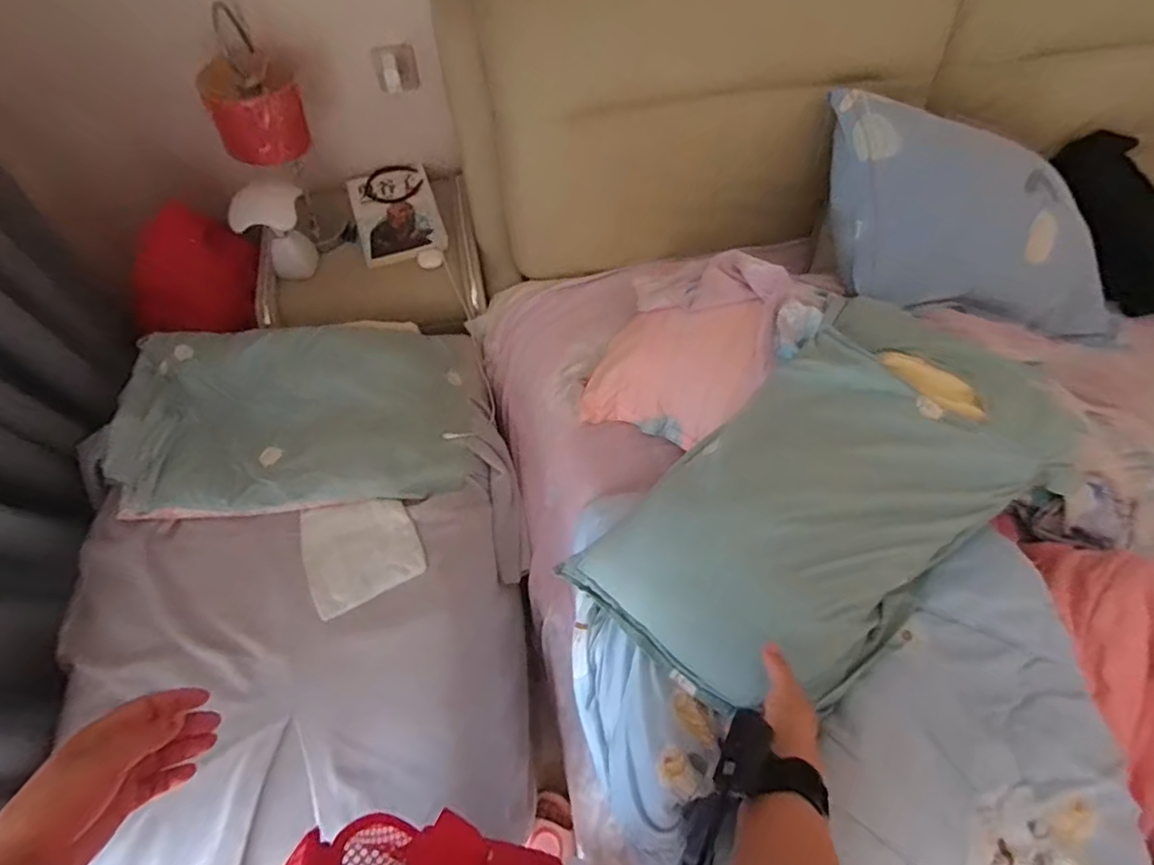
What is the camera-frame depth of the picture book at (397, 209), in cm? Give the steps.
Opposite edges: (387, 165), (409, 258)
True size across the line of sight ≈ 22.6 cm
Size in the image = √((409 - 387)² + (258 - 165)²) = 96 px
Focal length ≈ 580 px
Distance = focal length · true size / size in the image = 580 · 22.6 / 96 = 136.5 cm
